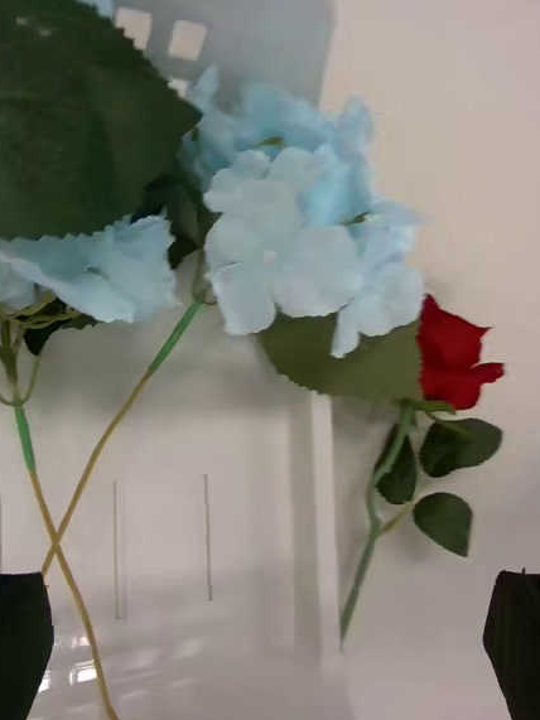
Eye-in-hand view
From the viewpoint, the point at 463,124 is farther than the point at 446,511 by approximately 7.3 cm.
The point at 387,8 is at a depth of 35.6 cm.
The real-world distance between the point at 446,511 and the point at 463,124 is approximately 29.1 cm.
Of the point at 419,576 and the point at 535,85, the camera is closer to the point at 419,576.
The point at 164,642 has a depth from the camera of 28.0 cm.
